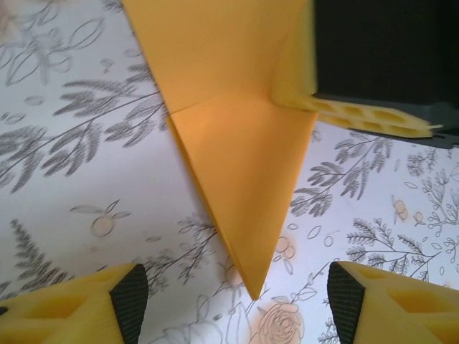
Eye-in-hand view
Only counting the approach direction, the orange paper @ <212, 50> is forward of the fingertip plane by 79mm.
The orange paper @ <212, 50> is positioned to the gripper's left.
